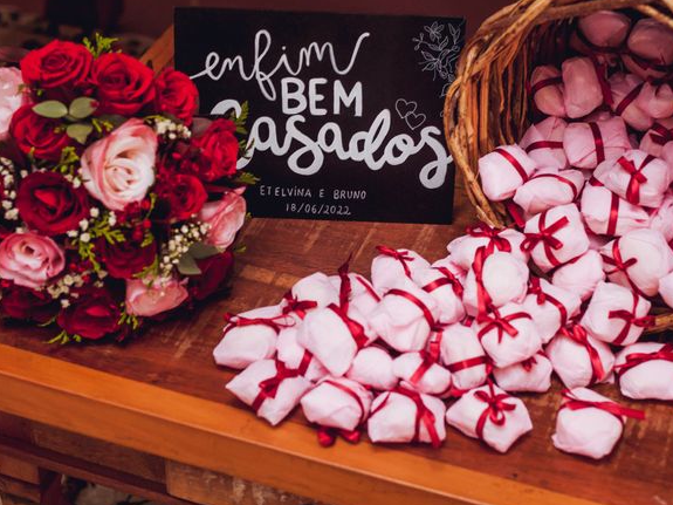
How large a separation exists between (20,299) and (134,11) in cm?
241

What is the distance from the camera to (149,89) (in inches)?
46.1

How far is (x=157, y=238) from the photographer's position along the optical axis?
3.91 feet

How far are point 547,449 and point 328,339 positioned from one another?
286mm

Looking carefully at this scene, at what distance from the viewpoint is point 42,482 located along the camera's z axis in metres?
1.38

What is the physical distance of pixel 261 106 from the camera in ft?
4.58

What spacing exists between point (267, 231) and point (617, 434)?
60 cm

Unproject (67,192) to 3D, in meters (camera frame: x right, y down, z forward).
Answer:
(-0.32, -0.07, 1.14)

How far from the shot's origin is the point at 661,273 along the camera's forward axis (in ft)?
3.92

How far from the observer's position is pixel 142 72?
1.18m

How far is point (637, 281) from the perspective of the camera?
3.99 ft

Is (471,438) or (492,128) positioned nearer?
(471,438)

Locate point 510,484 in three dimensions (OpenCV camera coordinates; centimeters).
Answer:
(19, 26, 107)

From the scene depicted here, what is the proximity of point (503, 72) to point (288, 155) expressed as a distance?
333 millimetres

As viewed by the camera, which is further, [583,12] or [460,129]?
[460,129]

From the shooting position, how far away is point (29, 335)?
1255 millimetres

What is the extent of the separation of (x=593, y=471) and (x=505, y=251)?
0.30 metres

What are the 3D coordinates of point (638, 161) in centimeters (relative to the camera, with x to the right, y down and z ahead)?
(39, -12, 124)

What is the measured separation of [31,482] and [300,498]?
44 cm

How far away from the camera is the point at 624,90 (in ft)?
4.31

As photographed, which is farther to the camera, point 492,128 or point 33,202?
point 492,128
